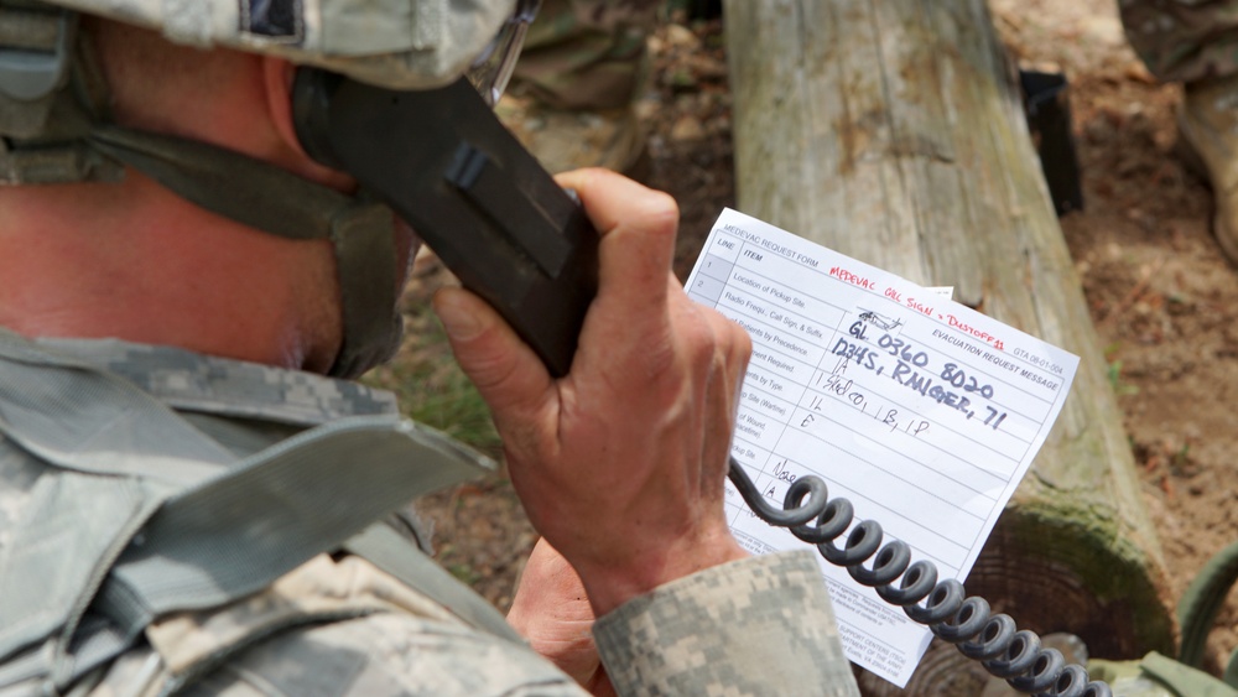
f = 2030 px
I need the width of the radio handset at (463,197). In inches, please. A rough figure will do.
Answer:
2 in
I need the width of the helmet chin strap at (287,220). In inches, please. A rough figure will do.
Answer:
1 in
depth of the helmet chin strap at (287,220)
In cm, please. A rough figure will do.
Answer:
75 cm
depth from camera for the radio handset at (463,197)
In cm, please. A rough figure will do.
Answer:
76 cm
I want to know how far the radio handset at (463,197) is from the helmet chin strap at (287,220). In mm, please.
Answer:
66 mm
